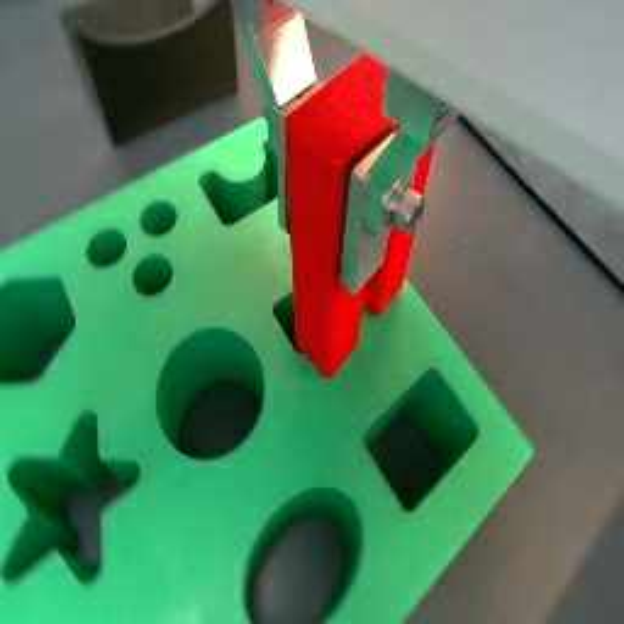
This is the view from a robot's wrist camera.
### What's the camera-distance offset of point (608, 583) beyond point (474, 113) (cm)?
Depth difference is 14.1 centimeters.

